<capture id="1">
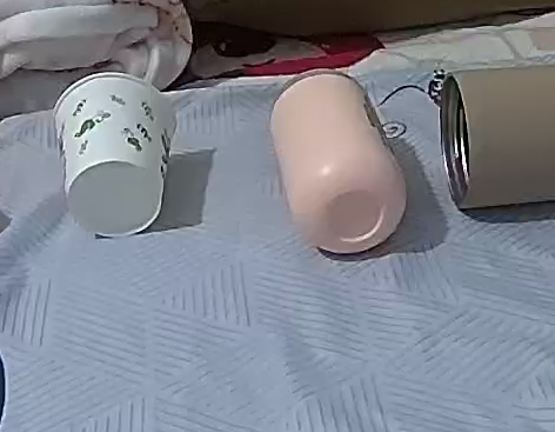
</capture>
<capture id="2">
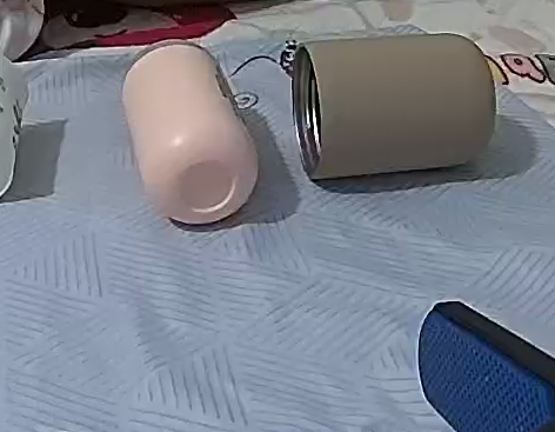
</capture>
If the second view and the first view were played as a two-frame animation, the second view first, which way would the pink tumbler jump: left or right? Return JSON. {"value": "right"}
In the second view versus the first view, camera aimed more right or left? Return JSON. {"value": "right"}
